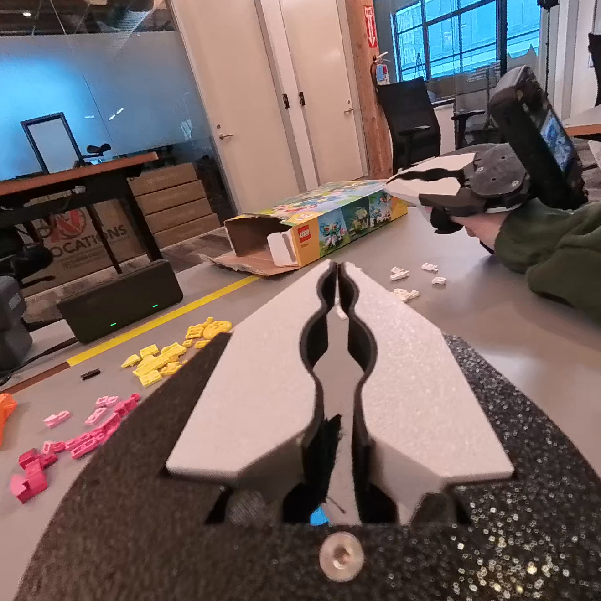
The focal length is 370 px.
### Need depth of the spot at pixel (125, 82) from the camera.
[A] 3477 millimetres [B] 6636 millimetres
[A]

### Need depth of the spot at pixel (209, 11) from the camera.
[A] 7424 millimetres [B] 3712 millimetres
[B]

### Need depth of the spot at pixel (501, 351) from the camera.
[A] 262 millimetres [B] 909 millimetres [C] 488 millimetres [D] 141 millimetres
[A]

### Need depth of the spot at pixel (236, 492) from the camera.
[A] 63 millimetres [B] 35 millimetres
[A]

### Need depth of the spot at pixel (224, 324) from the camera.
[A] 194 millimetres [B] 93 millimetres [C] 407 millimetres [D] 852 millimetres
[C]

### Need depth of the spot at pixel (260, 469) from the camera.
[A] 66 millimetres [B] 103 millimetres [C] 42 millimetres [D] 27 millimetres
[A]

